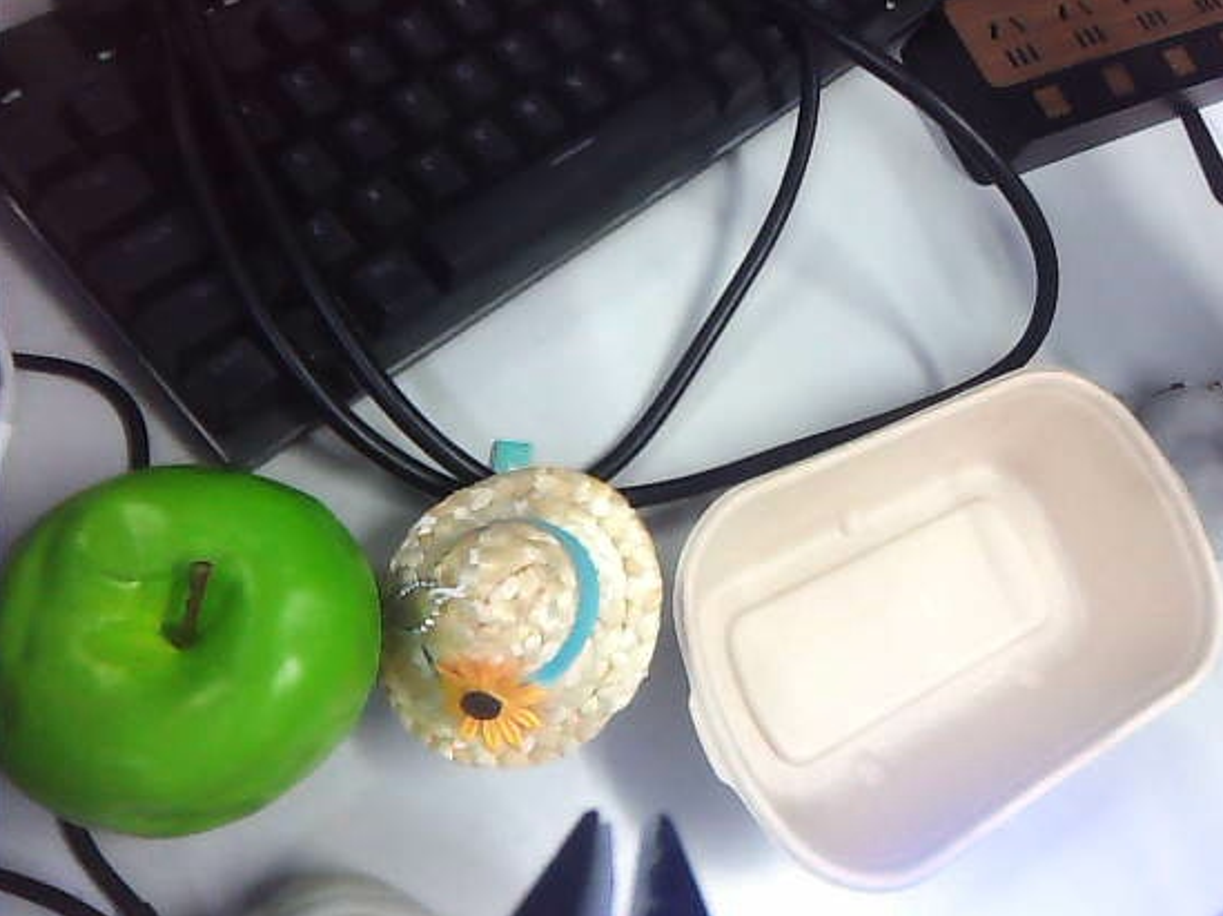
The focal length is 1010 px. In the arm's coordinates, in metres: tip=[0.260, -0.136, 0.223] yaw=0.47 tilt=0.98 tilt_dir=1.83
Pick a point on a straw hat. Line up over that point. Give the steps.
Straw hat: at (524, 582)
Where the gripper would land: (452, 870)
Error right in the image ≈ 0.003 m
Error up in the image ≈ 0.059 m
Image right, in the arm's axes = (cos(yaw), sin(yaw)) = (cos(0.47), sin(0.47)) = (0.892, 0.453)
Image up, in the arm's axes = (-sin(yaw), cos(yaw)) = (-0.453, 0.892)
Move = error right × image right + error up × image up = 0.003 × (0.892, 0.453) + 0.059 × (-0.453, 0.892) = (-0.024, 0.054) m
Target = tip + move = (0.260, -0.136) + (-0.024, 0.054) = (0.236, -0.082) m
Distance to move = √((-0.024)² + 0.054²) = 0.059 m
Lined up already (within 0.02 m)? 0.059 ≥ 0.02, so no
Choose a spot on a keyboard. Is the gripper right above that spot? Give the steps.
Keyboard: at (475, 76)
Where the gripper would land: (452, 870)
Error right in the image ≈ -0.026 m (as if seen from straight overhead; perspective puts the point's pixel right of the landing spot)
Error up in the image ≈ 0.218 m
Image right, in the arm's axes = (cos(yaw), sin(yaw)) = (cos(0.47), sin(0.47)) = (0.892, 0.453)
Image up, in the arm's axes = (-sin(yaw), cos(yaw)) = (-0.453, 0.892)
Move = error right × image right + error up × image up = -0.026 × (0.892, 0.453) + 0.218 × (-0.453, 0.892) = (-0.122, 0.183) m
Target = tip + move = (0.260, -0.136) + (-0.122, 0.183) = (0.138, 0.047) m
Distance to move = √((-0.122)² + 0.183²) = 0.220 m
Lined up (within 0.02 m)? 0.220 ≥ 0.02, so no
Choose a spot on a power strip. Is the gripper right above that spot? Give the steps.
Power strip: at (1059, 63)
Where the gripper would land: (452, 870)
Error right in the image ≈ 0.202 m
Error up in the image ≈ 0.311 m
Image right, in the arm's axes = (cos(yaw), sin(yaw)) = (cos(0.47), sin(0.47)) = (0.892, 0.453)
Image up, in the arm's axes = (-sin(yaw), cos(yaw)) = (-0.453, 0.892)
Move = error right × image right + error up × image up = 0.202 × (0.892, 0.453) + 0.311 × (-0.453, 0.892) = (0.039, 0.369) m
Target = tip + move = (0.260, -0.136) + (0.039, 0.369) = (0.299, 0.233) m
Distance to move = √(0.039² + 0.369²) = 0.371 m
Lined up (within 0.02 m)? 0.371 ≥ 0.02, so no
